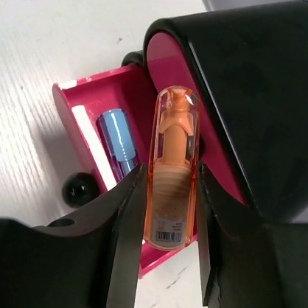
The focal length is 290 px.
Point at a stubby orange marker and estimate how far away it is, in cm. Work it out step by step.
Location: (171, 142)
Edge pixels: (167, 249), (180, 86)
Apparent size = sqrt((180 - 167)**2 + (249 - 86)**2) = 164 px
Actual size ~ 8.1 cm
Distance from the camera = focal length * actual size / apparent size = 290 * 8.1 / 164 = 14.3 cm
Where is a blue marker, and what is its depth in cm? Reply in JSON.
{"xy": [116, 142], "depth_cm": 26.3}
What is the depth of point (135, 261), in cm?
10.8
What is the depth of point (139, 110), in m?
0.28
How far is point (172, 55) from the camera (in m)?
0.21
